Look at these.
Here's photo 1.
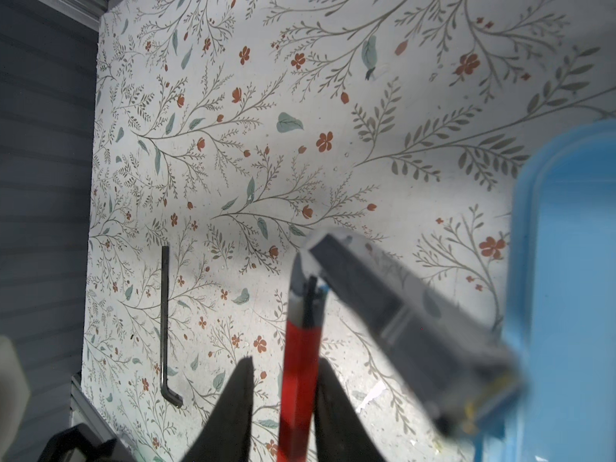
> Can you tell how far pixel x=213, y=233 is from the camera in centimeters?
30 cm
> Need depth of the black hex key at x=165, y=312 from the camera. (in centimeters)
35 cm
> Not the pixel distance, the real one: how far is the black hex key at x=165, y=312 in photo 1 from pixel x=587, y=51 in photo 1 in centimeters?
45 cm
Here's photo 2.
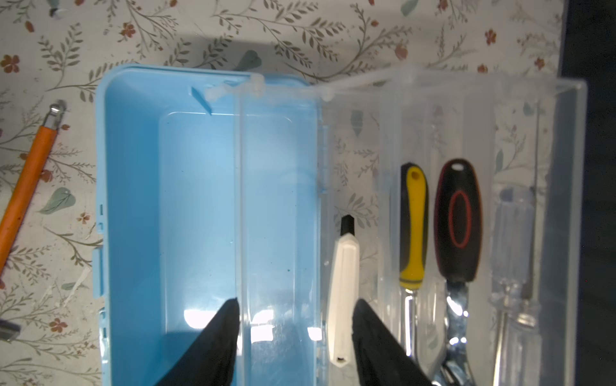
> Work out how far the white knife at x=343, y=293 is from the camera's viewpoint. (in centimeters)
16 cm
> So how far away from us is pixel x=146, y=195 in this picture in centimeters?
19 cm
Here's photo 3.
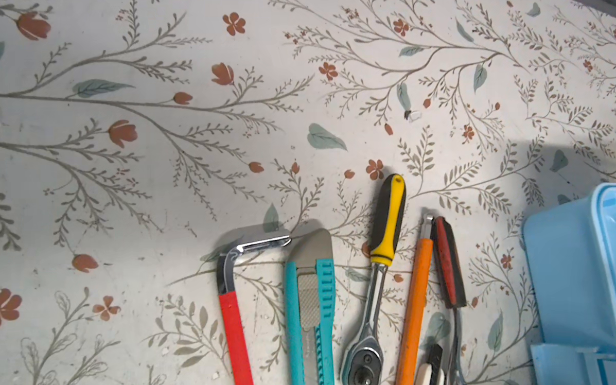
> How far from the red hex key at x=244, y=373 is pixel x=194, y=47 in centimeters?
20 cm
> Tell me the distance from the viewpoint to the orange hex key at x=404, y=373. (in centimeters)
23 cm
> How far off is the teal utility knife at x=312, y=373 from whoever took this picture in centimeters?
21 cm
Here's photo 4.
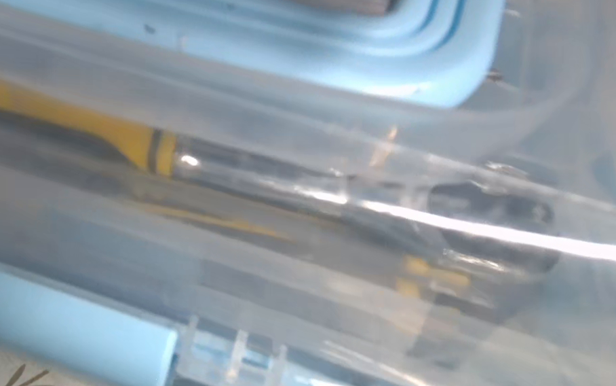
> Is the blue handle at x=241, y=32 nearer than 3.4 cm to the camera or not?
No
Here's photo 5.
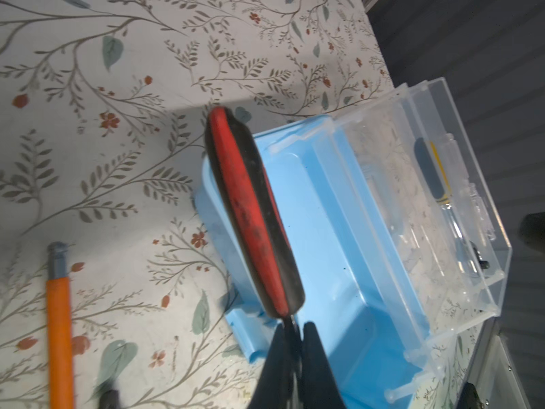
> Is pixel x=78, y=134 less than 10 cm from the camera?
No
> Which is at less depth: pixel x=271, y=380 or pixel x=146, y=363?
Pixel x=271, y=380
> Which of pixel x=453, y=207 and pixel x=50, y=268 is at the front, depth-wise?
Pixel x=50, y=268
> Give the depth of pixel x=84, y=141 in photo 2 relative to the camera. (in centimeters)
21 cm
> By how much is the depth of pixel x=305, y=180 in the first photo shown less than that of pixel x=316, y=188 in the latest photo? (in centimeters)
5 cm
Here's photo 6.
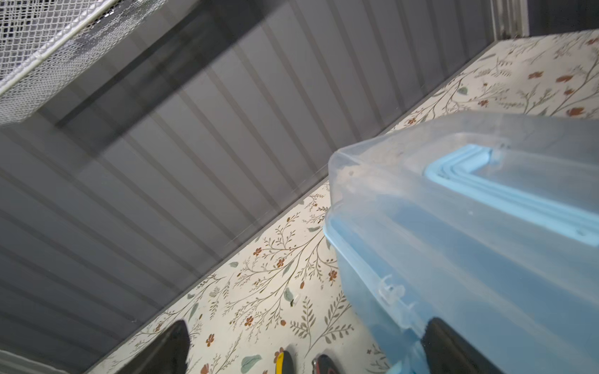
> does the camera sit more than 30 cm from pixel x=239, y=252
Yes
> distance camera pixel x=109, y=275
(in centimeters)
49 cm
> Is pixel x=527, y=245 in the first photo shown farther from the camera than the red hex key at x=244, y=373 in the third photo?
No
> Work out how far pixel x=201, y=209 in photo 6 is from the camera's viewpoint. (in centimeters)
48 cm
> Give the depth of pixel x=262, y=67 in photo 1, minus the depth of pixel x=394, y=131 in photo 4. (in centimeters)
17 cm
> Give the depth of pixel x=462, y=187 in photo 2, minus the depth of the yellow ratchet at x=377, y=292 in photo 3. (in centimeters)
-11 cm
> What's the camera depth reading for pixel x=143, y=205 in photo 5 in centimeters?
20 cm
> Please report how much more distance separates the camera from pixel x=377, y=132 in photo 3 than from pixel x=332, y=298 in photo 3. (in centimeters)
6 cm
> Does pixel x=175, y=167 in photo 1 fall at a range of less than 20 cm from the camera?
No
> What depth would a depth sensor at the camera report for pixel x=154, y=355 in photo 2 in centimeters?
20 cm
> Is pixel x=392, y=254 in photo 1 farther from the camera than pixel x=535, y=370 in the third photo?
No
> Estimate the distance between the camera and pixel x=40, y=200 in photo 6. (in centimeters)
41 cm
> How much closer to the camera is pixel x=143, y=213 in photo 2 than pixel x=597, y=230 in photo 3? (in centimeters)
4 cm
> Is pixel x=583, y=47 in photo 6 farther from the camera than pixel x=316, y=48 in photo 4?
Yes
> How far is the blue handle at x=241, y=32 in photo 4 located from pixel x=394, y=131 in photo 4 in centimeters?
4 cm
